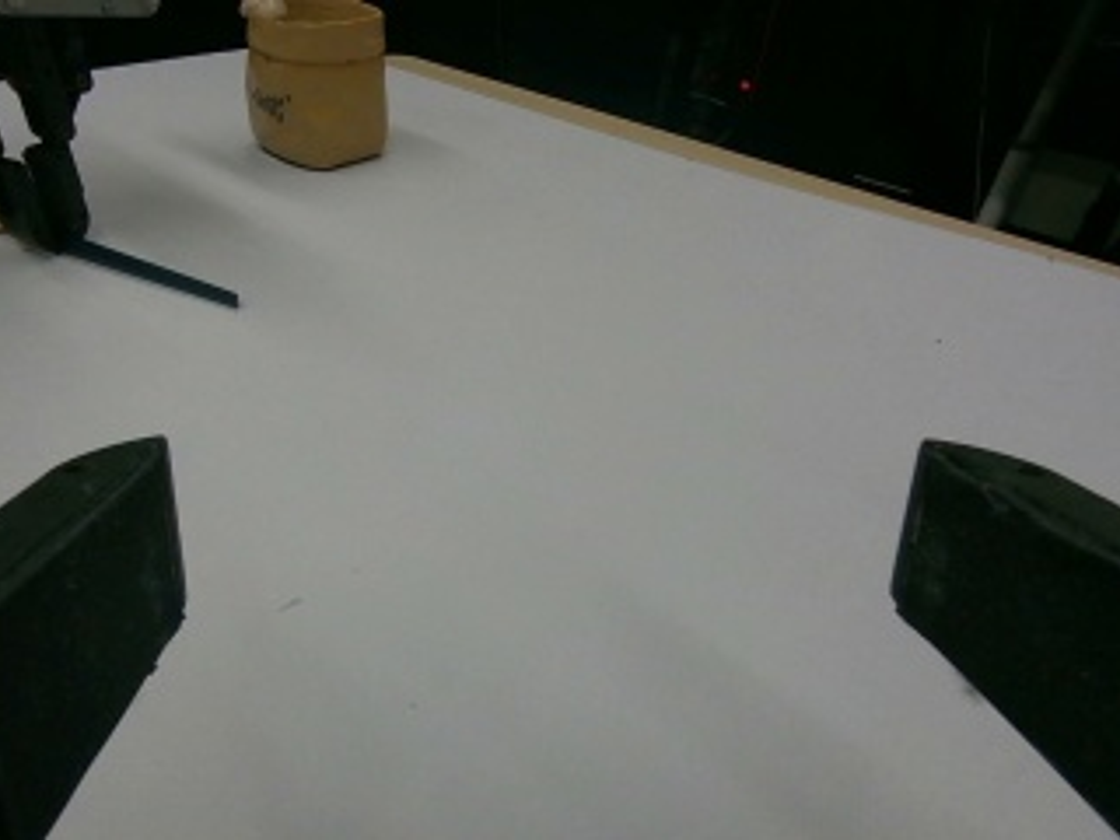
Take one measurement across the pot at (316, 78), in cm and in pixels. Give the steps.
Physical size ≈ 7.5 cm
Edges: (246, 85), (383, 85)
Size in pixels = 383 - 246 = 137 px
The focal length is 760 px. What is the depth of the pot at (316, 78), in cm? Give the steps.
Distance = focal length * physical size / size in pixels = 760 * 7.5 / 137 = 41.6 cm
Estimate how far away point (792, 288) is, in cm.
33.9
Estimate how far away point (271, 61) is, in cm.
39.7
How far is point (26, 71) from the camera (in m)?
0.311
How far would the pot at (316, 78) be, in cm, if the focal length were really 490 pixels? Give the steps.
Distance = focal length * physical size / size in pixels = 490 * 7.5 / 137 = 26.8 cm
